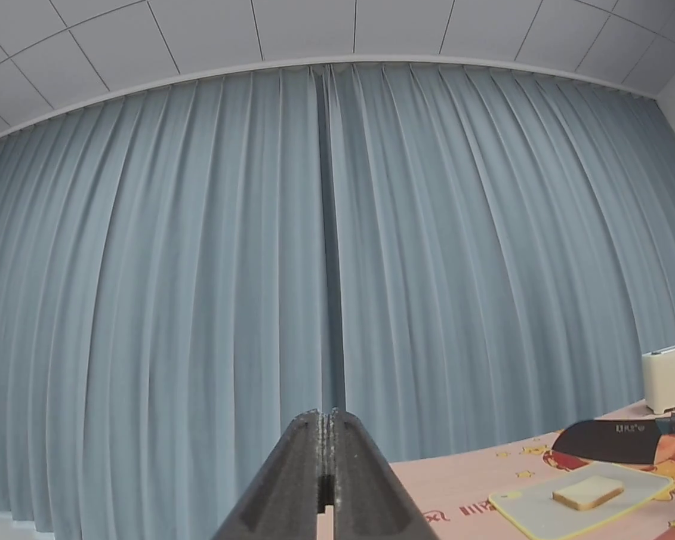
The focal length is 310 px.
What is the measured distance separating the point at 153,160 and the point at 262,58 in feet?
3.025

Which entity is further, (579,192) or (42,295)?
(579,192)

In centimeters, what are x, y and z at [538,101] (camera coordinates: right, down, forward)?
(141.4, -114.6, 176.5)

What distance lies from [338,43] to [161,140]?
120.8 centimetres

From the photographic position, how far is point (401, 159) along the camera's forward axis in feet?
4.997

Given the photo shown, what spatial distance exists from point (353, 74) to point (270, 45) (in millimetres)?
537

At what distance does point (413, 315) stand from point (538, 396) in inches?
27.31

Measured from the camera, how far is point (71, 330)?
3.917ft

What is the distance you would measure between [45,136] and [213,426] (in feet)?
7.488

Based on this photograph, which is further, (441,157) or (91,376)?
(441,157)

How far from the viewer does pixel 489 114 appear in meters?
1.655

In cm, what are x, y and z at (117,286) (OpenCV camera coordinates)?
(-105.3, 9.1, 127.6)

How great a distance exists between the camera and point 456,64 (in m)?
1.768

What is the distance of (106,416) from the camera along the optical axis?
3.651 feet

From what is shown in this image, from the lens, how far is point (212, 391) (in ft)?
3.925

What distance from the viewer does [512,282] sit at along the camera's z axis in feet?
4.459

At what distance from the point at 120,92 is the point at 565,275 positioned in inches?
114.75

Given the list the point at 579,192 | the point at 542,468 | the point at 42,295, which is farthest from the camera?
the point at 579,192

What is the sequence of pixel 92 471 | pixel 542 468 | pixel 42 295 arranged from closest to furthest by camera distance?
pixel 542 468 < pixel 92 471 < pixel 42 295

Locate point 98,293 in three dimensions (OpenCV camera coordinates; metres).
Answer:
(-1.165, 0.126, 1.261)

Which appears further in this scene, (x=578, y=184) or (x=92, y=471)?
(x=578, y=184)

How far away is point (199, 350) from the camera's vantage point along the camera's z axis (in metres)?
1.235

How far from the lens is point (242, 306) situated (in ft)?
4.218
